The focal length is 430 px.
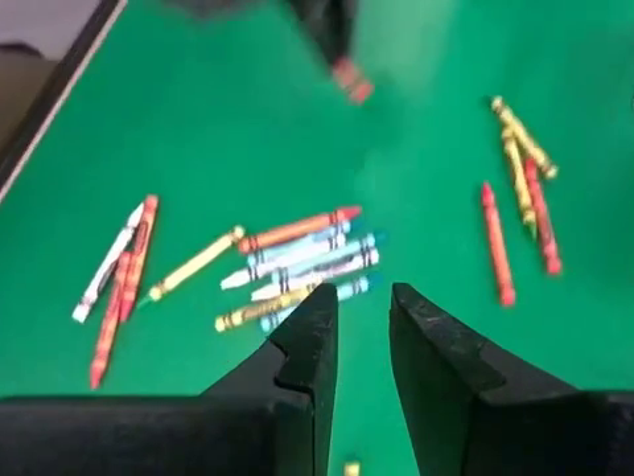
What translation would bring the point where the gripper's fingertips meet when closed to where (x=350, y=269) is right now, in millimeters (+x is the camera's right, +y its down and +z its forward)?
(10, 3, 193)

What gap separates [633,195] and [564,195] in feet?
0.171

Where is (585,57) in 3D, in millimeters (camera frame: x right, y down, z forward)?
(235, -157, 363)

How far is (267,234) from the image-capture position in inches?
12.34

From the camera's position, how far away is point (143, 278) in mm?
314

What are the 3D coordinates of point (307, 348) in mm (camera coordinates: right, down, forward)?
(-2, 18, 72)

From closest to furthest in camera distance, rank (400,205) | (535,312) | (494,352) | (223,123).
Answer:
(494,352)
(535,312)
(400,205)
(223,123)

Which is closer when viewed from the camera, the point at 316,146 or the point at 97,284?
the point at 97,284

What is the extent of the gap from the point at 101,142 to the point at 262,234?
16.5cm

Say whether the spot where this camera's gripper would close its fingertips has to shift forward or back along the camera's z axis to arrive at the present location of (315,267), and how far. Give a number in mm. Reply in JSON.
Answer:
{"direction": "forward", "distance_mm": 195}

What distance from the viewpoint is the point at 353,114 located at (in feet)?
1.163

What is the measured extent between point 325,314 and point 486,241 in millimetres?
253

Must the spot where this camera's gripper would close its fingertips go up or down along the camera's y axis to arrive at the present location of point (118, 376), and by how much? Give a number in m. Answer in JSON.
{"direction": "down", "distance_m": 0.074}

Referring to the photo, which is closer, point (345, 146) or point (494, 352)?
point (494, 352)

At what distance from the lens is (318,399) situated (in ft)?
0.222

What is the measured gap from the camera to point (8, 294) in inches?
12.43

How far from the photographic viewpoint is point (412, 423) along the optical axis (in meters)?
0.086

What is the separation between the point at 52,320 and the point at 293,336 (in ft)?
0.972

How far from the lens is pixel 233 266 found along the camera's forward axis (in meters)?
0.312

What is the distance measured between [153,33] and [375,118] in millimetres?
225

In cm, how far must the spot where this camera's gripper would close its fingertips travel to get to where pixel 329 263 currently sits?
19.5

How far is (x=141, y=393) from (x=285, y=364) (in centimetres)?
25.9

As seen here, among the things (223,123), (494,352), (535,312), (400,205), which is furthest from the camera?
(223,123)

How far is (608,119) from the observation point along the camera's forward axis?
0.339m

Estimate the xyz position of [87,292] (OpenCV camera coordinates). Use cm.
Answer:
(-16.1, 3.8, 30.4)

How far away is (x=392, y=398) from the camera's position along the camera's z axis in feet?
0.901

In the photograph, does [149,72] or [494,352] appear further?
[149,72]
